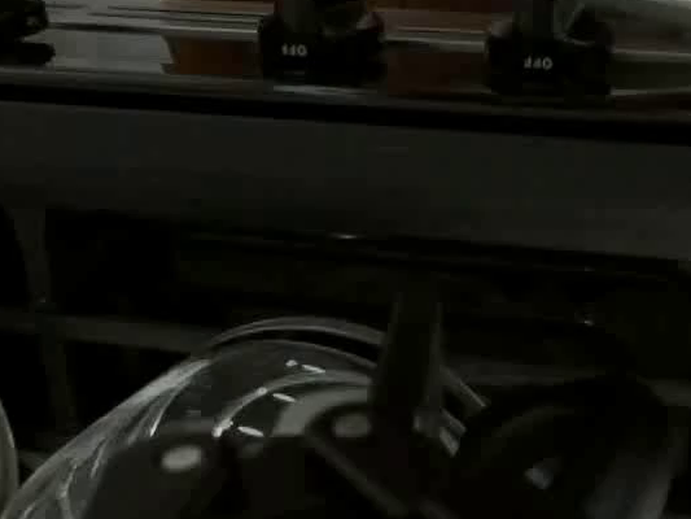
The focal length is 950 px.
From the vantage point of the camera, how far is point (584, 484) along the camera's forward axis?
21.6 centimetres

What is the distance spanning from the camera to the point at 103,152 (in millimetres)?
315

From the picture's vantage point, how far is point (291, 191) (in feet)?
0.98

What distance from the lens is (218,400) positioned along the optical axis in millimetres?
277

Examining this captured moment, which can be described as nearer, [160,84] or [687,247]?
[687,247]

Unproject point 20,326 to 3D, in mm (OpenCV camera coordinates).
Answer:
(-107, 22, 347)

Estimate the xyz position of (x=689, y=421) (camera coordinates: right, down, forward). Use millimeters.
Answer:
(115, 55, 308)

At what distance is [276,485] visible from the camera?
11.6 cm

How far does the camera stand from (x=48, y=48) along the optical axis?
36.8 cm

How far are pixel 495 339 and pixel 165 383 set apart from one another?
103mm

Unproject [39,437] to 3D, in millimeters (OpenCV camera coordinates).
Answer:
(-107, 64, 371)

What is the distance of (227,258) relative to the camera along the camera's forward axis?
356 mm

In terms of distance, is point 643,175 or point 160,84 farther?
point 160,84

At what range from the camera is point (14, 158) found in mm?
323

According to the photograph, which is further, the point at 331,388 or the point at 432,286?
the point at 432,286

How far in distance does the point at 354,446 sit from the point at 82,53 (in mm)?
281

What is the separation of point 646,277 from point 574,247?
45mm

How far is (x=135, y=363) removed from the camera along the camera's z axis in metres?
0.35

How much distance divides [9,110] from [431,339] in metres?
0.23

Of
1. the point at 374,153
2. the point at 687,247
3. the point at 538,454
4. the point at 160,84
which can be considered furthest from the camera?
the point at 160,84

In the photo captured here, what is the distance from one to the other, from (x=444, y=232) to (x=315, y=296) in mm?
75

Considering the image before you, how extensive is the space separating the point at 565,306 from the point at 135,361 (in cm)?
15.1

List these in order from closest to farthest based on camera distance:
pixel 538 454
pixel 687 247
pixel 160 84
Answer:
1. pixel 538 454
2. pixel 687 247
3. pixel 160 84
